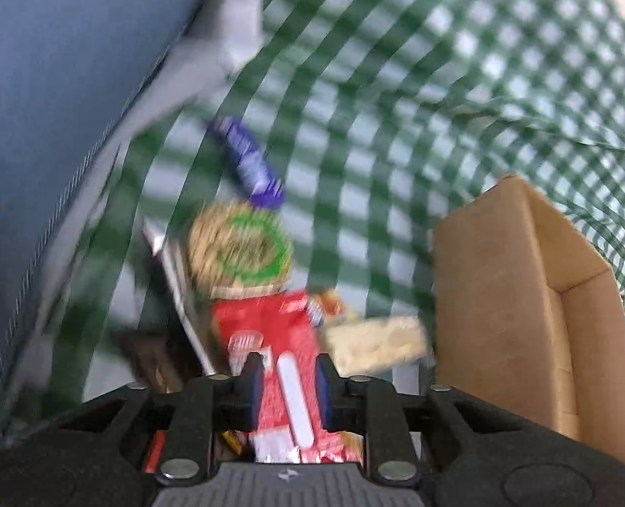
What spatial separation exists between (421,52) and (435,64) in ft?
0.085

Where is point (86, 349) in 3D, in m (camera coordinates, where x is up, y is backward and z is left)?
(-0.055, -0.179, 0.130)

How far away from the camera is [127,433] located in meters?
0.066

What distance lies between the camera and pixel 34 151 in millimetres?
134

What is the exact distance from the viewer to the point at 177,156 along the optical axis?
0.299 m

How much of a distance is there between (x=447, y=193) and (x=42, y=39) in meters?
0.467

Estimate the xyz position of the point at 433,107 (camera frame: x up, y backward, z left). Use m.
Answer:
(0.212, -0.488, -0.177)

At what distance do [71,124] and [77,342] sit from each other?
4.98 inches

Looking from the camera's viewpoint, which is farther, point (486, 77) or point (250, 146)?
point (486, 77)

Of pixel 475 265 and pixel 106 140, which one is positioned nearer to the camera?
pixel 106 140

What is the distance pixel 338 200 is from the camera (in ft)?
1.211

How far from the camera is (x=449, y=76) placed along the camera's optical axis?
0.445 metres

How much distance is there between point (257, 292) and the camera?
0.251m

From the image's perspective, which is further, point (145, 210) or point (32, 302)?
point (145, 210)

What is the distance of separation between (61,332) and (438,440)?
20.5 cm

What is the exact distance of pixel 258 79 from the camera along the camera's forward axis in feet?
1.238

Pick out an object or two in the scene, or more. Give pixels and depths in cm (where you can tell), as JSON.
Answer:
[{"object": "green-and-white checked cloth", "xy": [424, 90], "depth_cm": 46.1}, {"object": "open cardboard box", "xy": [542, 318], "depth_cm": 24.1}, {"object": "green ring", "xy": [245, 251]}, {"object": "purple packet", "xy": [250, 161], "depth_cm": 29.8}, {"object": "pale yellow bar", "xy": [374, 346], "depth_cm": 27.8}, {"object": "red snack packet", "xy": [284, 363], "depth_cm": 22.4}]

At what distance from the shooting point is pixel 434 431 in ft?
0.268
